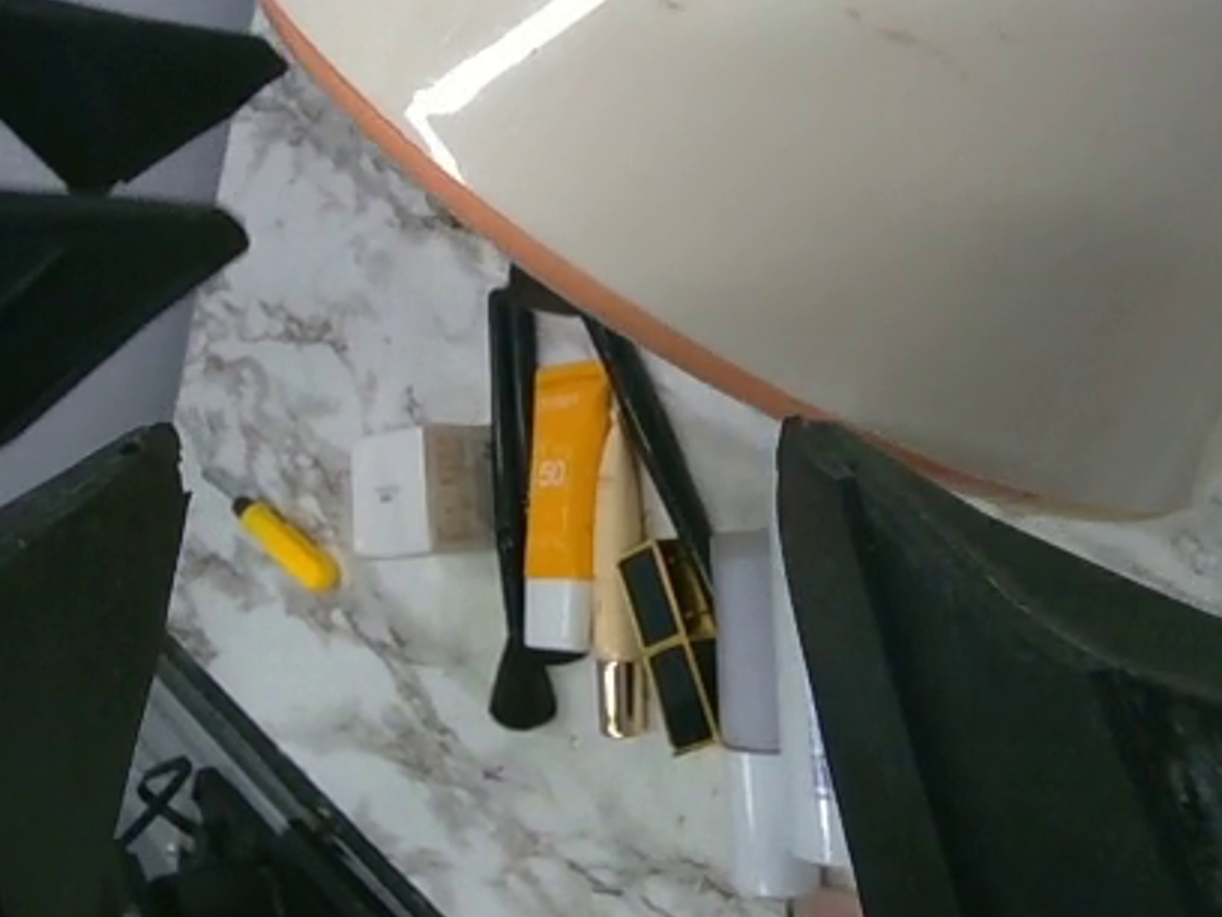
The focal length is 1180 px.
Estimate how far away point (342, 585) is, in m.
0.621
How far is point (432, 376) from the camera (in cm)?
58.1
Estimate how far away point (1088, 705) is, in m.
0.069
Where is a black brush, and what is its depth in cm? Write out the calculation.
Location: (525, 693)
Edges: (522, 313), (522, 729)
Size in pixels = 729 - 313 = 416 px
Physical size: about 17.8 cm
Depth = focal length * physical size / size in pixels = 1180 * 17.8 / 416 = 50.5 cm
